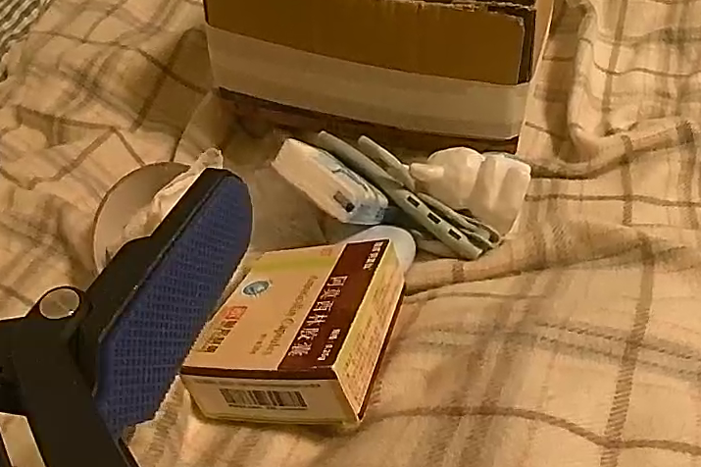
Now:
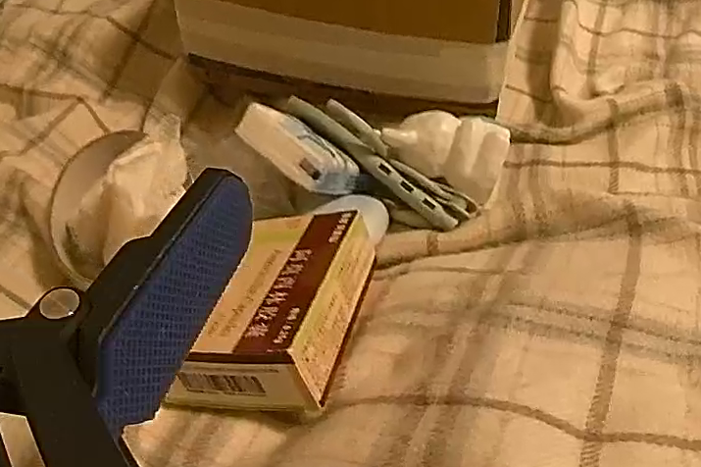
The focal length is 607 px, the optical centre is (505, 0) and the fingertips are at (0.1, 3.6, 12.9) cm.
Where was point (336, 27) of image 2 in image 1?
[366, 67]
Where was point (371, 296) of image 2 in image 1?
[402, 319]
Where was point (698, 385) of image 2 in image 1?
out of view
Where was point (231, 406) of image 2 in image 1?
[272, 420]
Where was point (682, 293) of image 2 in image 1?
[693, 316]
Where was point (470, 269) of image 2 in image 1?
[494, 294]
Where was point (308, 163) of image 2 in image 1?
[341, 195]
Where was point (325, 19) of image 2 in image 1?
[355, 58]
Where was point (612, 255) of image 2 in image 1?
[627, 282]
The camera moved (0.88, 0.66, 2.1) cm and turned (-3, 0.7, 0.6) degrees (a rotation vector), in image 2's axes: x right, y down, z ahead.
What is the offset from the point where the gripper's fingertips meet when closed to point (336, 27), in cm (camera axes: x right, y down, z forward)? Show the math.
In image 1: (366, 67)
Lens distortion: too large to triangulate
Estimated depth ~ 33.8 cm
Right of the camera ~ -9.7 cm
Down from the camera ~ 1.6 cm
From the fingertips = (right, down, depth) - fingertips = (-9.7, 1.6, 33.8) - (0.1, 3.6, 12.9) = (-9.8, -2.0, 20.9) cm
Is that point where the fingertips would close? no
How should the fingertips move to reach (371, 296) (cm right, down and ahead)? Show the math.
In image 1: (402, 319)
Lens distortion: too large to triangulate
Estimated depth ~ 23.8 cm
Right of the camera ~ -5.9 cm
Down from the camera ~ 13.0 cm
From the fingertips = (right, down, depth) - fingertips = (-5.9, 13.0, 23.8) - (0.1, 3.6, 12.9) = (-6.0, 9.4, 10.9) cm
Is that point where the fingertips would close? no
